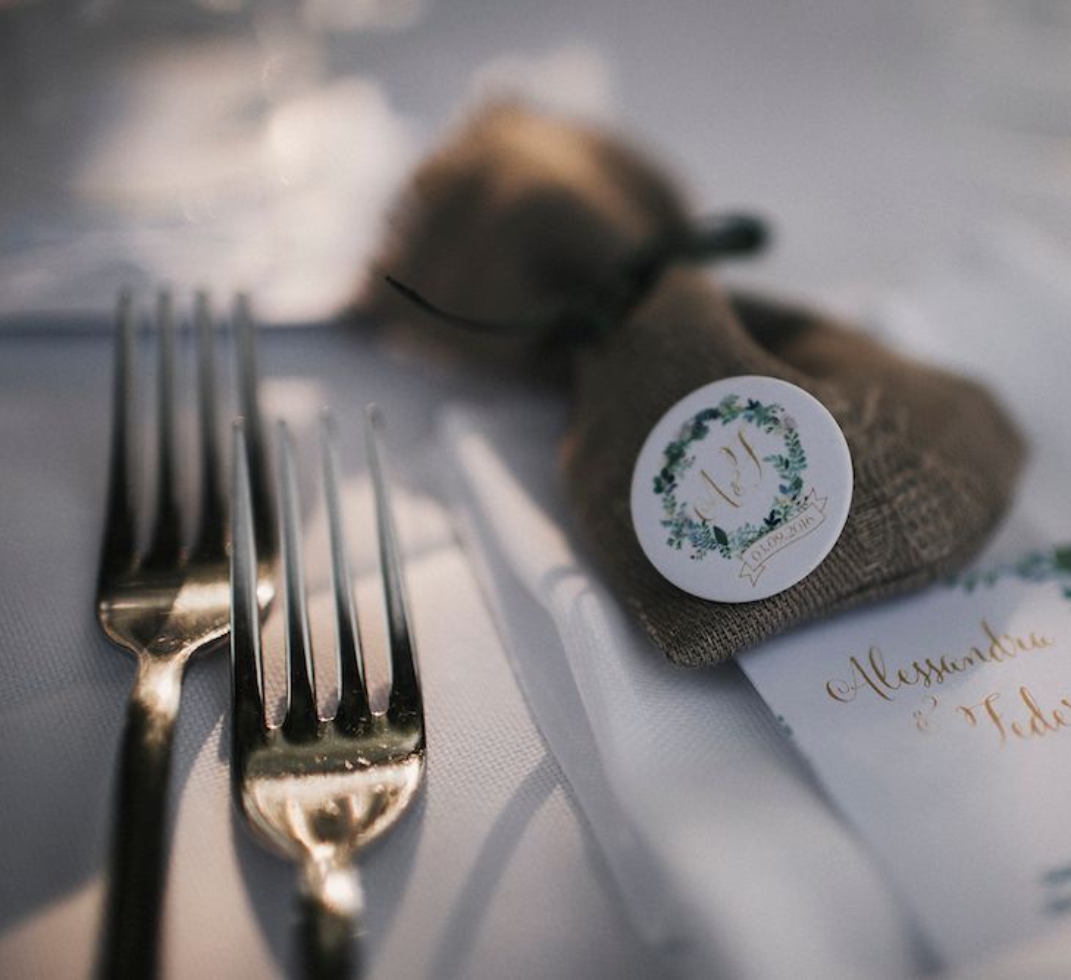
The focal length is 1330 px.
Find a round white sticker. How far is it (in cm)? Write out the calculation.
Position in the image: (741, 490)
Edges: (670, 581), (811, 395)
Size in pixels = √((811 - 670)² + (581 - 395)²) = 233 px
Real size ≈ 3.5 cm
Distance = focal length · real size / size in pixels = 1330 · 3.5 / 233 = 20.0 cm
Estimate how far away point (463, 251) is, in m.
0.274
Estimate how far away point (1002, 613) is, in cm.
20.5
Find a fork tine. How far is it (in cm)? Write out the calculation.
Position in the image: (246, 607)
Edges: (240, 419), (243, 757)
Size in pixels = √((243 - 240)² + (757 - 419)²) = 338 px
Real size ≈ 4.9 cm
Distance = focal length · real size / size in pixels = 1330 · 4.9 / 338 = 19.3 cm
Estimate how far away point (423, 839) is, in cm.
18.0
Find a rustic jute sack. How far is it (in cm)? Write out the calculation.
Position in the image: (673, 340)
Edges: (417, 177), (960, 564)
Size in pixels = √((960 - 417)² + (564 - 177)²) = 667 px
Real size ≈ 11.9 cm
Distance = focal length · real size / size in pixels = 1330 · 11.9 / 667 = 23.7 cm
